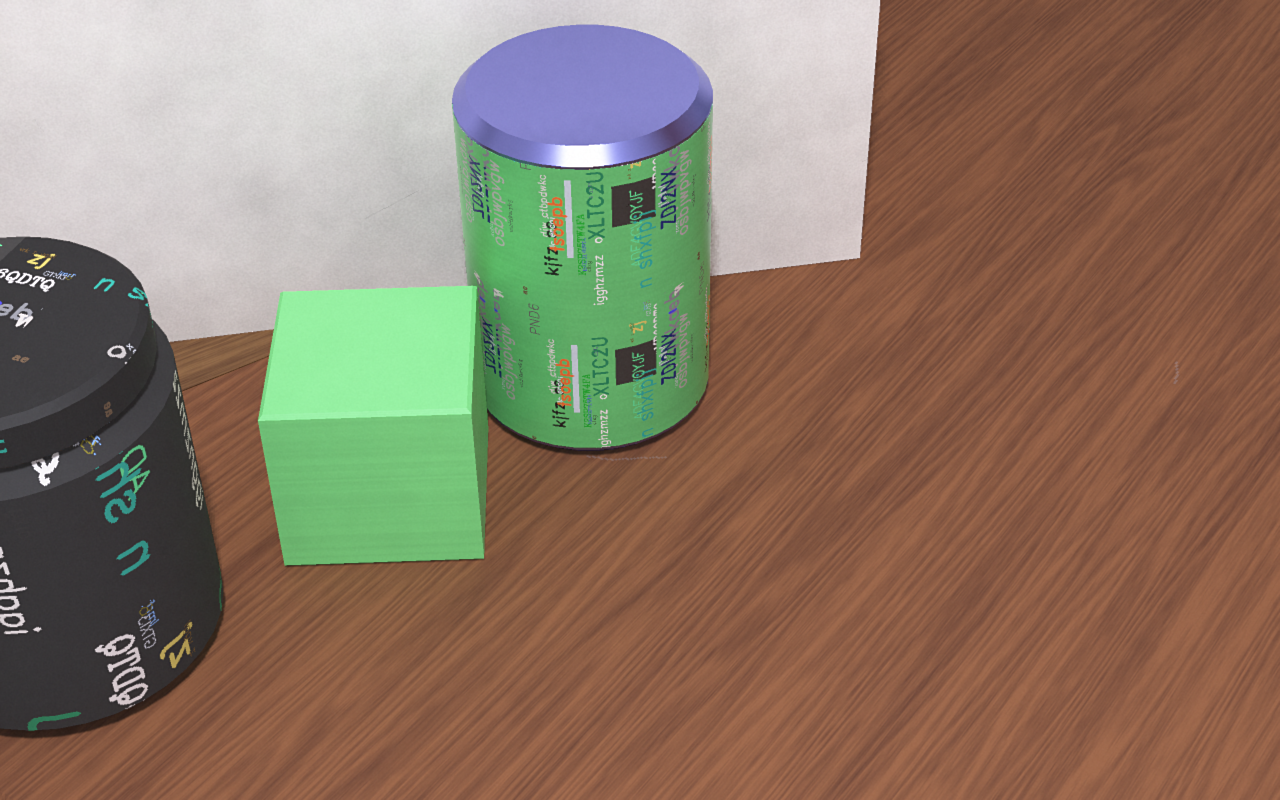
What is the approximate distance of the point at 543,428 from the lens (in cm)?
57.6

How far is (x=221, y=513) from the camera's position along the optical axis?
1.852ft

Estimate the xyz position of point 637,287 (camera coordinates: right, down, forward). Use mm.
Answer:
(-1, -32, 542)

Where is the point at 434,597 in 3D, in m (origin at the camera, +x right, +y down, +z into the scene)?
(-0.058, 0.056, 0.537)

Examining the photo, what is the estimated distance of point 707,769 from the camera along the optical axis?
490mm

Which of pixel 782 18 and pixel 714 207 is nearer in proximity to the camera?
pixel 782 18

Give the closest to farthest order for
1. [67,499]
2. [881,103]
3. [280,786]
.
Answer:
[67,499], [280,786], [881,103]

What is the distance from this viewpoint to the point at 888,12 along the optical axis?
790mm

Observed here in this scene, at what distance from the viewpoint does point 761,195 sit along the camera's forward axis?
0.633 m

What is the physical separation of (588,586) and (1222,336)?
233mm

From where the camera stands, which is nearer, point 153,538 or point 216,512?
point 153,538

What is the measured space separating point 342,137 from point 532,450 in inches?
4.46

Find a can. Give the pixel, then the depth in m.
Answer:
(588,231), 0.526 m

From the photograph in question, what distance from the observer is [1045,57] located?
29.96 inches

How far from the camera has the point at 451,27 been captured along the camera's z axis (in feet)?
1.878

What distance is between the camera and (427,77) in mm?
582

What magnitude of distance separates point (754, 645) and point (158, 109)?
0.784 ft

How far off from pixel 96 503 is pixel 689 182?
18.4 cm
